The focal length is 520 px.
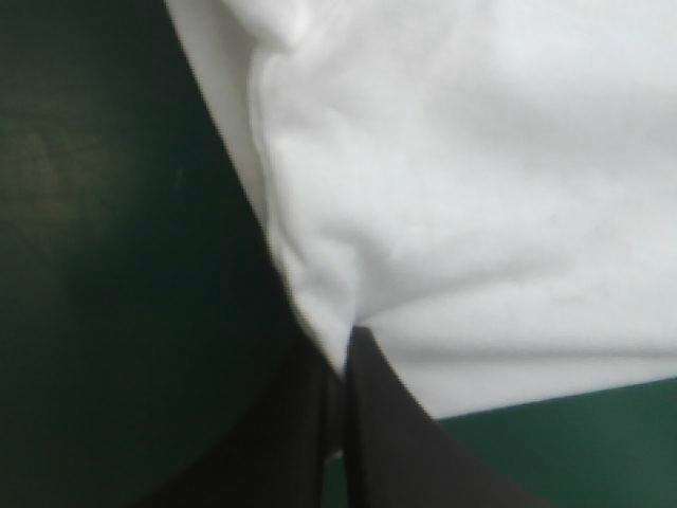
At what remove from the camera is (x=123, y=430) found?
0.113 m

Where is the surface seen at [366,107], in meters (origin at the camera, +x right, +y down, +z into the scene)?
(0.006, -0.024, 0.105)

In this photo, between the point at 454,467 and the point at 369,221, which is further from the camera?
the point at 369,221

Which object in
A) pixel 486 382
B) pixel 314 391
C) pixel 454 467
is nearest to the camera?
pixel 454 467

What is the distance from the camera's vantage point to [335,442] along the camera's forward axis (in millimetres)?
114

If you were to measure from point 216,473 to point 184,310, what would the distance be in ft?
0.146

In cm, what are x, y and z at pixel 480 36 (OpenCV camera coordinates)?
(2.9, -3.8, 10.4)

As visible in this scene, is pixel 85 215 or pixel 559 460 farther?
pixel 559 460

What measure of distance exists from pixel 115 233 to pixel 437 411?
80 millimetres

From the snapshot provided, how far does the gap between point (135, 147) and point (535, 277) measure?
8.8 centimetres

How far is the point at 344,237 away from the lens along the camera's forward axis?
0.105m

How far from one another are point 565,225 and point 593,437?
0.053 m

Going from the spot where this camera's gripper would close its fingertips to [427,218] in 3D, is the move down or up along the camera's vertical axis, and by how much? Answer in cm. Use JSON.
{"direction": "up", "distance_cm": 3.4}

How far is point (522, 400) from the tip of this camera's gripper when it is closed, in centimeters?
4.3

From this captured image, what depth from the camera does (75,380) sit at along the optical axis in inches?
4.23

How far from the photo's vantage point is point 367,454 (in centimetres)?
7.0

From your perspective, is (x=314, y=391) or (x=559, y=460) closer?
(x=314, y=391)

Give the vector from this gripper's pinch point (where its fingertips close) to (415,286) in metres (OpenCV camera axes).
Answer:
(0.016, -0.019, -0.008)

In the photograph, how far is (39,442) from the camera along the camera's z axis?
0.370 feet

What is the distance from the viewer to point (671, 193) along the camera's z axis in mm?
120

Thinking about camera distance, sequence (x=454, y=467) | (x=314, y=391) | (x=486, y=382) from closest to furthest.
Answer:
(x=454, y=467) → (x=314, y=391) → (x=486, y=382)

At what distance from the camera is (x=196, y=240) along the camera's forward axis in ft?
0.330

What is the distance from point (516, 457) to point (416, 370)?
36 mm

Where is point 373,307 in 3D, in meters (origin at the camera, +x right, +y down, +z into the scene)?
(0.009, 0.017, 0.113)

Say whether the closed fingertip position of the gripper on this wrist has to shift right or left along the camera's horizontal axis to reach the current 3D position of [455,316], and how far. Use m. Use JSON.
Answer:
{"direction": "right", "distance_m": 0.025}

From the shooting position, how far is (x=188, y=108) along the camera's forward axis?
3.64 inches

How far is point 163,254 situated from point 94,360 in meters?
0.027
